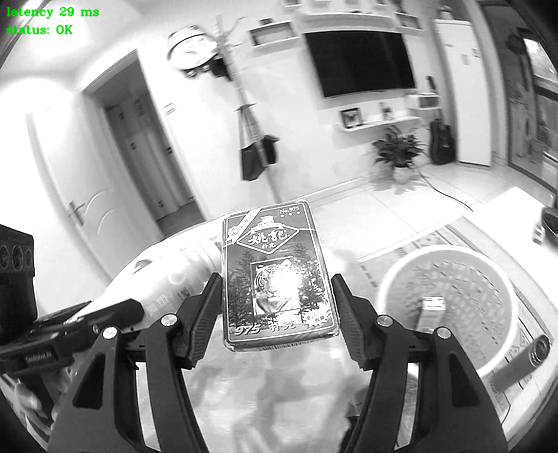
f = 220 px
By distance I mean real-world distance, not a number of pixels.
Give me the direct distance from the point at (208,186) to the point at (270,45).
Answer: 1.4m
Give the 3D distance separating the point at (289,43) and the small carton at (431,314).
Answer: 2.0m
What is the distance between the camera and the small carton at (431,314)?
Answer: 0.3m
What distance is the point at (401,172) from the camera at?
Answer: 1.7m
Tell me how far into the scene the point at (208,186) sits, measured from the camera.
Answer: 1.8m
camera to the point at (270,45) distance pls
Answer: 1.3m
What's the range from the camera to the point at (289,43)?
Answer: 1.3m
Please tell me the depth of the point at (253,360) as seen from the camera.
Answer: 0.2m
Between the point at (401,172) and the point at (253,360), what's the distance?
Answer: 2.0m
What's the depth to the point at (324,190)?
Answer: 2.0m
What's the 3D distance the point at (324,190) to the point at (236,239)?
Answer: 1.9m
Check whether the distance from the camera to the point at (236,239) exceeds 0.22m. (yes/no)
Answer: no
